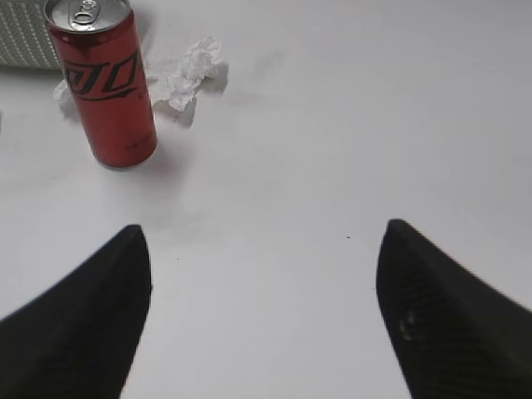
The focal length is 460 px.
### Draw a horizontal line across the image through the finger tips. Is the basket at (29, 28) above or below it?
The basket at (29, 28) appears above the finger tips in the image.

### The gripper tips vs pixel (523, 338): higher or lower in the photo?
In the photo, the gripper tips appear higher than pixel (523, 338).

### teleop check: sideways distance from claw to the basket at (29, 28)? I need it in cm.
My estimate is 20.4 cm left.

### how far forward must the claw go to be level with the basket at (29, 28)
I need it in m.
Approx. 0.325 m.

